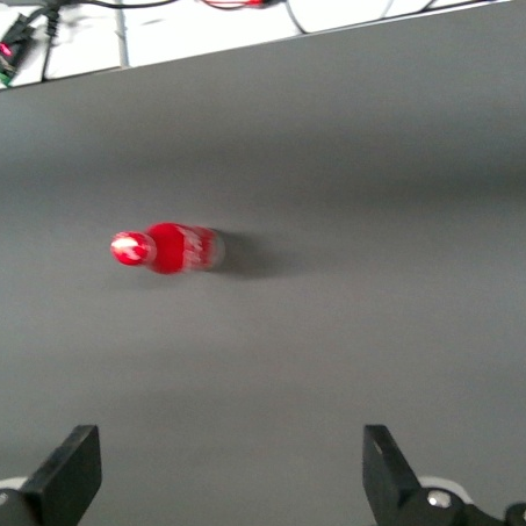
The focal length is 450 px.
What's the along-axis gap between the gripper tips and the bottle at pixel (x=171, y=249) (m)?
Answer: I'd say 0.256 m.
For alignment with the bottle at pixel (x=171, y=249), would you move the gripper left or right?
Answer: Left for the bottle at pixel (x=171, y=249).
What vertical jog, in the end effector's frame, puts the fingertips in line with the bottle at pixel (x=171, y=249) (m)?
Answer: For the arm to point straight at the bottle at pixel (x=171, y=249), its up/down shift in the gripper's own frame is 0.048 m up.
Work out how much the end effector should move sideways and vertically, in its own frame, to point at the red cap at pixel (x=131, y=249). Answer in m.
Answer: It's 0.090 m to the left and 0.051 m up.
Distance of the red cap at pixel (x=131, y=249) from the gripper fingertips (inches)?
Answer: It's 9.3 in.
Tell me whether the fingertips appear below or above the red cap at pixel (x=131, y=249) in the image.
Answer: The fingertips appear below the red cap at pixel (x=131, y=249) in the image.
